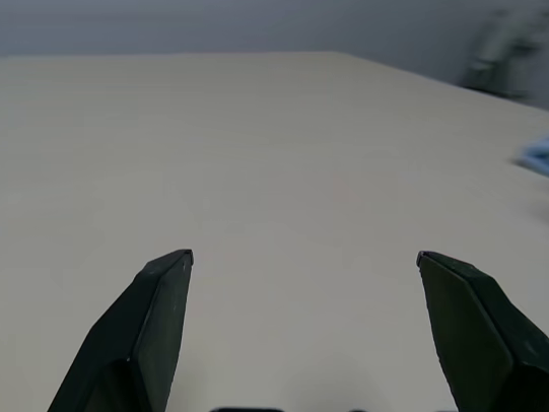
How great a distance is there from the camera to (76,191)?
36.8 cm

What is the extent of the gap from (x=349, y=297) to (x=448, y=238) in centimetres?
13.9

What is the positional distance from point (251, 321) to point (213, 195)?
169 millimetres

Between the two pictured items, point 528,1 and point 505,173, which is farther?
point 528,1

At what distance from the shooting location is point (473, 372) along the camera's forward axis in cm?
8.8

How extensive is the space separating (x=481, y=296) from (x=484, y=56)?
5.385ft

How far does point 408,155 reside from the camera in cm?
54.3

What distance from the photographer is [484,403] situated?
0.268 feet

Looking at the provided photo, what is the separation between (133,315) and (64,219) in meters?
0.281

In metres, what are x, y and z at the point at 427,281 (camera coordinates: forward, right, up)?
(0.117, 0.045, -0.022)

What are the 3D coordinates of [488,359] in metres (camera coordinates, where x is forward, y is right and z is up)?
(0.083, 0.045, -0.032)

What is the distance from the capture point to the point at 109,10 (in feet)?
3.003

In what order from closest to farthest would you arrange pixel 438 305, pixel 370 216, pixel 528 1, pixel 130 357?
1. pixel 130 357
2. pixel 438 305
3. pixel 370 216
4. pixel 528 1

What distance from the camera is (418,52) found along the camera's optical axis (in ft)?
4.449

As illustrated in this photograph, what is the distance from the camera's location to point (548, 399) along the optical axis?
2.81 inches

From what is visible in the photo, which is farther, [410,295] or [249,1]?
[249,1]

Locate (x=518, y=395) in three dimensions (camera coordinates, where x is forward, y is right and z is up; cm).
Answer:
(7.6, 4.7, -3.7)

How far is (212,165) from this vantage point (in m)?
0.449

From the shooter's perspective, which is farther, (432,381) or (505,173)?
(505,173)

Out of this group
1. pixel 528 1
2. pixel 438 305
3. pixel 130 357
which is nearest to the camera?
pixel 130 357

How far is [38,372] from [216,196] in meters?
0.220

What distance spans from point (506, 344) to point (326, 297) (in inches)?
7.85

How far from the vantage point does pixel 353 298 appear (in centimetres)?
27.6
